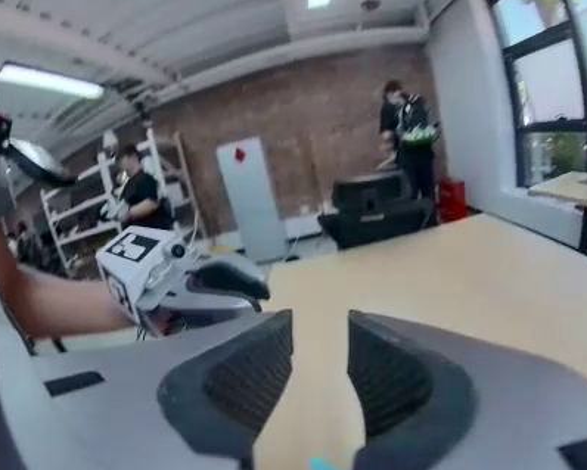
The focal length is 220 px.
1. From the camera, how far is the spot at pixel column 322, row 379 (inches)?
17.1
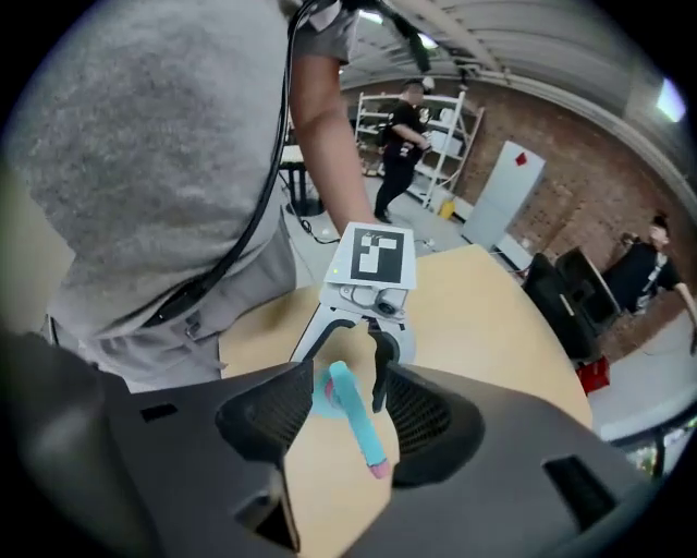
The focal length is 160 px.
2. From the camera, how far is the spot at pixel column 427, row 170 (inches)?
96.6
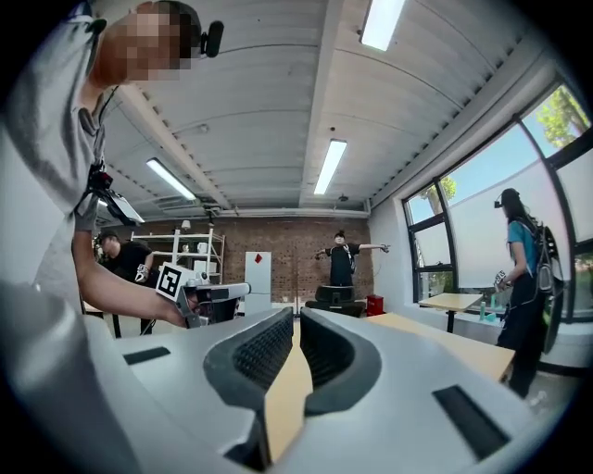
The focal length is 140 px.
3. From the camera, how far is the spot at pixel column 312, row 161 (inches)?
85.1
